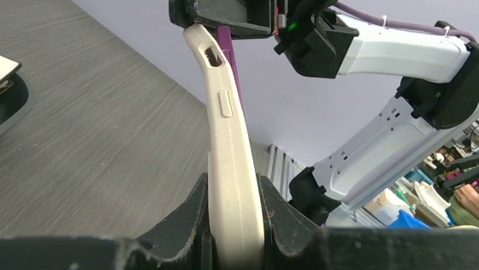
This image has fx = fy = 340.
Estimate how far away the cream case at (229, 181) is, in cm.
9.0
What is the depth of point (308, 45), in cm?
33.4
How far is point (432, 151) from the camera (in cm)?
80.7
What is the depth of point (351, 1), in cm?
72.6
